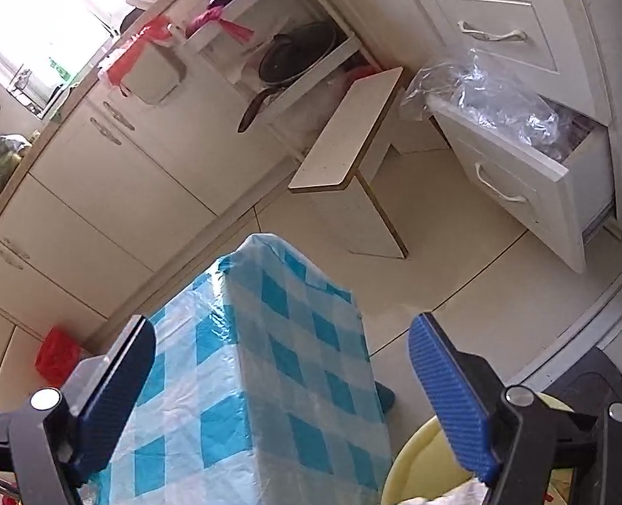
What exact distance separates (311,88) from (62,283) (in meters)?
1.27

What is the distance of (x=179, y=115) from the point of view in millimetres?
1141

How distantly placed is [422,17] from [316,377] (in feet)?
1.91

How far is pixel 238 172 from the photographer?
1319 millimetres

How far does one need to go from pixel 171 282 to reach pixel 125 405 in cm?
149.7

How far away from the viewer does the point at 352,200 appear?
783 mm

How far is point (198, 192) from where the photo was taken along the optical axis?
132.5cm

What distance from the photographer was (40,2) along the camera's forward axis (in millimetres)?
1170

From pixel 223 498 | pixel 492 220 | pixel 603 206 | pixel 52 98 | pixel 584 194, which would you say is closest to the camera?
pixel 223 498

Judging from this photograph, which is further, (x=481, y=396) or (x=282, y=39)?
(x=282, y=39)

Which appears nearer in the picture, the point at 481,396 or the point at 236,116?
the point at 481,396

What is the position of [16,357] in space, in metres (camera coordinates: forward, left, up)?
(1.311, 1.298, -0.505)

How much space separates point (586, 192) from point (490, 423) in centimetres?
47.9

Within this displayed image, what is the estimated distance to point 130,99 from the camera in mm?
1068

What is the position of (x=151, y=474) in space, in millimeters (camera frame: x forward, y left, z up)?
(304, 147, -218)

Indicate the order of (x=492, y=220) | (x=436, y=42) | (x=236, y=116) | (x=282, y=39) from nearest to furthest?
1. (x=436, y=42)
2. (x=492, y=220)
3. (x=282, y=39)
4. (x=236, y=116)

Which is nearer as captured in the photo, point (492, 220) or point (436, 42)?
point (436, 42)

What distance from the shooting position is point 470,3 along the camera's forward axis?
0.39m

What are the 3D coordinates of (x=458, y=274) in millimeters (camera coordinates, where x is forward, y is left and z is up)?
(738, -297, -48)

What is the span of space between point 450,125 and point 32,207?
1406 mm

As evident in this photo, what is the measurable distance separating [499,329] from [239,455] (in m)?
0.52

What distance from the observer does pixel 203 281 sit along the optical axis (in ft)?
1.46

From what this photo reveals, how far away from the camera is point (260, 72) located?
1029 mm
